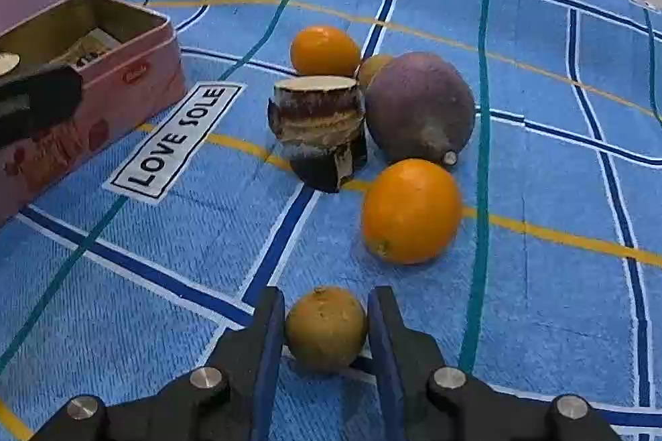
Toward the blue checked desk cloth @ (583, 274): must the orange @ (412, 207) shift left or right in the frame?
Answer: Right.
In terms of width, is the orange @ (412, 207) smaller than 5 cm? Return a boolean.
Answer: True
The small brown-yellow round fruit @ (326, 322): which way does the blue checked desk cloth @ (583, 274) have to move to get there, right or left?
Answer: Left.
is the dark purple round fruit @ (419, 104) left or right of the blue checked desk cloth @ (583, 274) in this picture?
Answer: Left.
